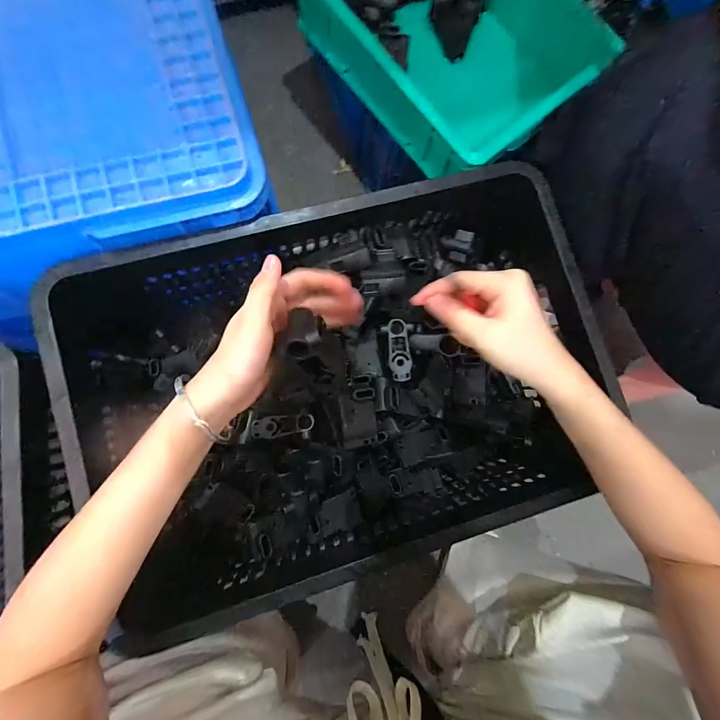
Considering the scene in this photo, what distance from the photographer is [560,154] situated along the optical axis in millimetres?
410

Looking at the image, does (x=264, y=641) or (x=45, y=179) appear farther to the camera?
(x=264, y=641)

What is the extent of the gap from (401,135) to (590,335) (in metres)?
0.34

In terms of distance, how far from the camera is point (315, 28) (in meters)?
0.43

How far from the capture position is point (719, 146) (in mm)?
315

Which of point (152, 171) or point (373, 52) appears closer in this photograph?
point (152, 171)

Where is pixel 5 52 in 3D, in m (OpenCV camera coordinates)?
(-0.317, -0.275, 0.300)

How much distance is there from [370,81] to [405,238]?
0.20 metres

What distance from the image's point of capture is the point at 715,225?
339 millimetres

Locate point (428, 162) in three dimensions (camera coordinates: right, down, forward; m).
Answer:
(0.088, -0.254, 0.431)

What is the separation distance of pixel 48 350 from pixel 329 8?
0.48 m

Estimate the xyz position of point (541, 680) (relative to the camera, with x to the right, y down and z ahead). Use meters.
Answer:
(0.166, 0.293, 0.307)

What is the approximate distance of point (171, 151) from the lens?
1.001 feet

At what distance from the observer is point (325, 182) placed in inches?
26.70

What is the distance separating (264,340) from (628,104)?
0.43m

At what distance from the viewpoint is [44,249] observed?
31.4 centimetres

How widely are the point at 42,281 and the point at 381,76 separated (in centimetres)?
42.6

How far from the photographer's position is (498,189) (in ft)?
1.51

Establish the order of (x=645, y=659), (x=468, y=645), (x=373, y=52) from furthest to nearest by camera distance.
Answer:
(x=468, y=645)
(x=373, y=52)
(x=645, y=659)

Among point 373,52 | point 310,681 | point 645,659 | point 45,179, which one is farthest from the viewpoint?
point 310,681

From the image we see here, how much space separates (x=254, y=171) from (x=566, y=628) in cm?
51.5

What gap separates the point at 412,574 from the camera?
1.969ft
